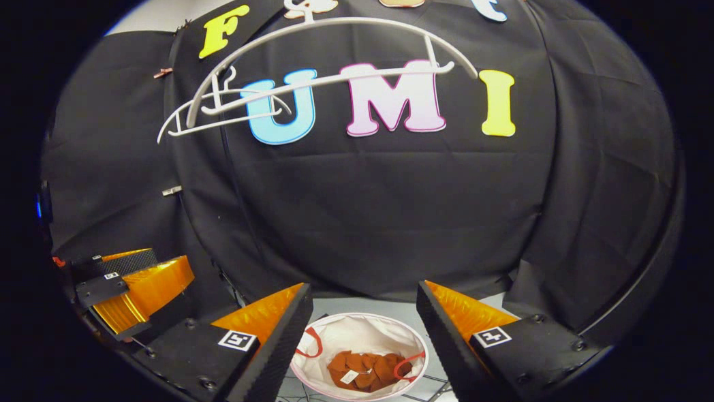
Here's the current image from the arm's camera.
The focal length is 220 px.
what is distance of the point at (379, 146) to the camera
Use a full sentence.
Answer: The distance from the camera to the point at (379, 146) comes out to 0.732 m.
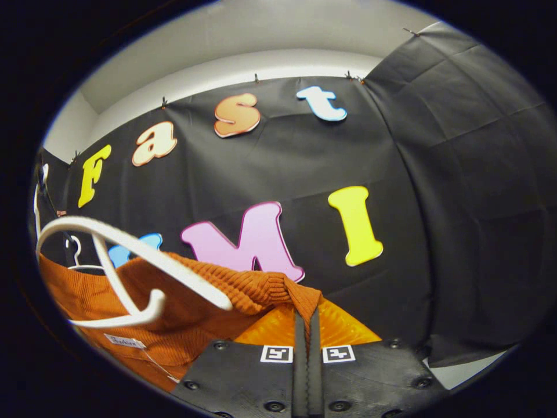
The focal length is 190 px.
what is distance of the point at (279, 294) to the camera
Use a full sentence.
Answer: The distance from the camera to the point at (279, 294) comes out to 0.124 m.
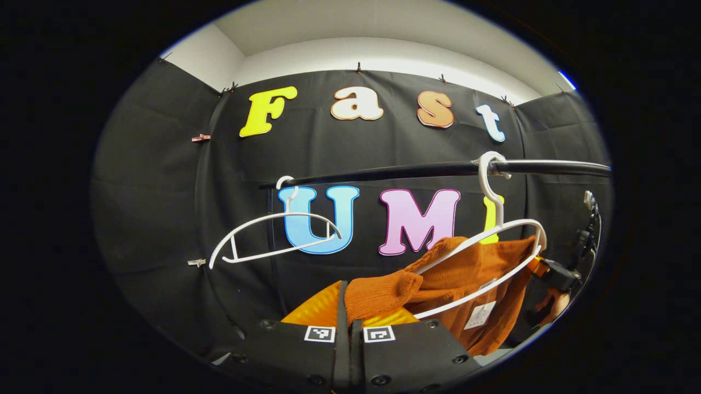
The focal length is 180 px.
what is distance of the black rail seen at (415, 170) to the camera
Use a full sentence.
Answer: The distance from the camera to the black rail seen at (415, 170) comes out to 0.201 m.
